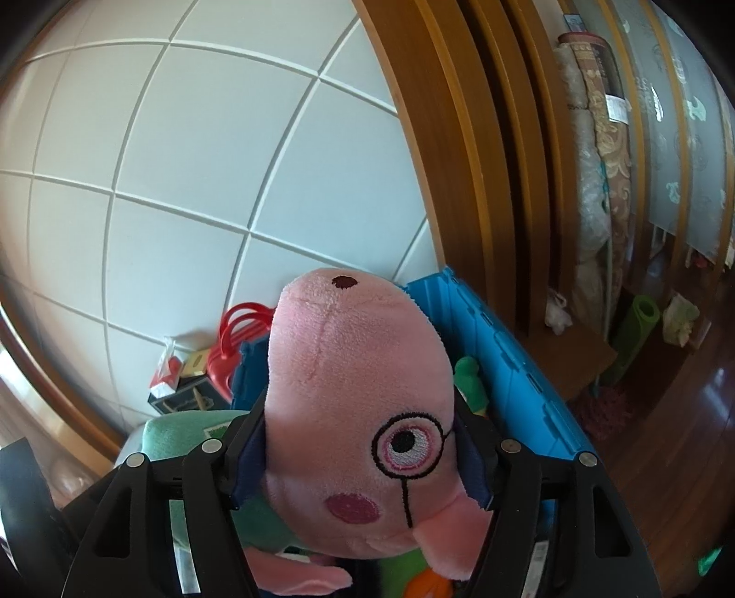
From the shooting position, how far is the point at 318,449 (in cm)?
8.0

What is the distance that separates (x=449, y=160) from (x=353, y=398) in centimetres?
63.0

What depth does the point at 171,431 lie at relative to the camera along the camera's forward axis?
9.7cm

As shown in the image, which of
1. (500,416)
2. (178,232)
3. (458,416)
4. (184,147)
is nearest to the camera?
(458,416)

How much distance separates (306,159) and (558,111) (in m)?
0.690

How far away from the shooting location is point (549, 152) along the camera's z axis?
22.00 inches

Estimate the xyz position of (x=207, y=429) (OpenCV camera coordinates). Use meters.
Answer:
(-0.065, 0.049, 0.100)

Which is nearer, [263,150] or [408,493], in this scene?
[408,493]

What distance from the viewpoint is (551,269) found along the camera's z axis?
0.769m

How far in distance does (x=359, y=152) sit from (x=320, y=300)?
2.124 ft

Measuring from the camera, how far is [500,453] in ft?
0.229

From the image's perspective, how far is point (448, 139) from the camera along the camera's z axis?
0.522 m

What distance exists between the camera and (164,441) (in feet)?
0.307

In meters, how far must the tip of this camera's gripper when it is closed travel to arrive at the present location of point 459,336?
0.384

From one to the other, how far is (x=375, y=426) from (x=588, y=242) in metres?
1.011

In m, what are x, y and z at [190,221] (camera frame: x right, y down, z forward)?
(-0.430, -0.235, 0.590)

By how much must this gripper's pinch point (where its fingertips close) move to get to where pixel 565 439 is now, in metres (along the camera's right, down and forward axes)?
(0.193, 0.083, 0.071)

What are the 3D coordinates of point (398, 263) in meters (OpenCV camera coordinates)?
(0.102, -0.144, 0.794)

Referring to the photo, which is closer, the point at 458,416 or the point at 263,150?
the point at 458,416

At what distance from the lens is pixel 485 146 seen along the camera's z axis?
1.651 feet

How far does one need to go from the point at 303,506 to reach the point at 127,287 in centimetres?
86.8

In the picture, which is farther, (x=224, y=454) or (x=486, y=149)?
(x=486, y=149)

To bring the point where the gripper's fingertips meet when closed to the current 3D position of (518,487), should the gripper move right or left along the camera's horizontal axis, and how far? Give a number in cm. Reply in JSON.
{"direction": "right", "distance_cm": 3.9}

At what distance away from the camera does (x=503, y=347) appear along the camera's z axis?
0.315m

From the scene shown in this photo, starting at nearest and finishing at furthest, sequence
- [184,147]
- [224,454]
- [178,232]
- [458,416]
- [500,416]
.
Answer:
[224,454]
[458,416]
[500,416]
[184,147]
[178,232]

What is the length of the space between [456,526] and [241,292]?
2.494 ft

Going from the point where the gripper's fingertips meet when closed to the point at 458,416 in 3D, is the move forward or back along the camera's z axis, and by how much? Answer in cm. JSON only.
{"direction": "back", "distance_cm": 3.9}
